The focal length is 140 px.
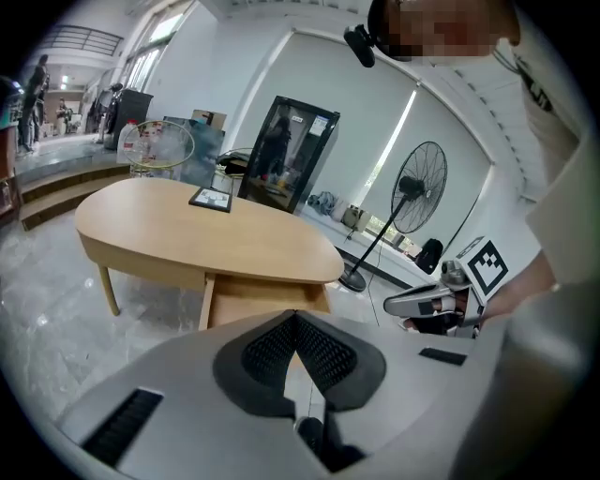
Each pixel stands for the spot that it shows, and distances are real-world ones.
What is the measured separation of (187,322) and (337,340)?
723mm

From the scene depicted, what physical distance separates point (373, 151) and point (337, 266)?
1.61 meters

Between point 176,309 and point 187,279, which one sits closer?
point 187,279

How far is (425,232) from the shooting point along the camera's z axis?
64.39 inches

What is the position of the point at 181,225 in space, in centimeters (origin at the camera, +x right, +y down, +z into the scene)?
(-32.1, -4.1, 32.7)

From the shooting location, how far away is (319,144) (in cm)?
65.9

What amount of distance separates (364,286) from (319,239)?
101.3 cm

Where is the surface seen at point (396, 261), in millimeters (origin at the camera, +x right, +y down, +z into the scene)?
(1313, 280, 1663)

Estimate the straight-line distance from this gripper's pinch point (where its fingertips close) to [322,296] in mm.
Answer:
357

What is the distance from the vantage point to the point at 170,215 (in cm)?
33.5

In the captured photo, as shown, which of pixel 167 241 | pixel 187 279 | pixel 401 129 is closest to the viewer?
pixel 167 241

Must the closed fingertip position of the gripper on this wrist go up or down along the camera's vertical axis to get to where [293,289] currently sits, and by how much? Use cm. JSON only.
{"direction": "down", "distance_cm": 11.4}

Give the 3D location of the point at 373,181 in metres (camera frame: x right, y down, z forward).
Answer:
(0.919, -0.713, 1.527)

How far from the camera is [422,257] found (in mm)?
1689

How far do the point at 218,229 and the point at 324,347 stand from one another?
421 mm

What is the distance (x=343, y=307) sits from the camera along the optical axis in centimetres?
105.0

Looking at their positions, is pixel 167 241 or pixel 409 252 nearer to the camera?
pixel 167 241

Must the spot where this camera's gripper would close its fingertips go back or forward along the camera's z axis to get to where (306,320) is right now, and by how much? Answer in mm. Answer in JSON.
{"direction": "back", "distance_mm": 26}

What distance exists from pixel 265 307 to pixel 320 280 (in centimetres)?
17.2

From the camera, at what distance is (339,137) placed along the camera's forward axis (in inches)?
54.48

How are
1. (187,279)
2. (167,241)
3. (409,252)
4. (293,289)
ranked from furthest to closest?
1. (409,252)
2. (293,289)
3. (187,279)
4. (167,241)

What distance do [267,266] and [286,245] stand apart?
0.15 meters

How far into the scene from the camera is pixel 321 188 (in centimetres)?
167.3

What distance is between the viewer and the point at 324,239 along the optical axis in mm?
708

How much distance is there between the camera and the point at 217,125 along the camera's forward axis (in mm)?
1257

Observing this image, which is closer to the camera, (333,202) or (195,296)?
(195,296)

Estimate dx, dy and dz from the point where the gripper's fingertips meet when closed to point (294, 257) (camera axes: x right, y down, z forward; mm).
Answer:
(-17, 2, 340)
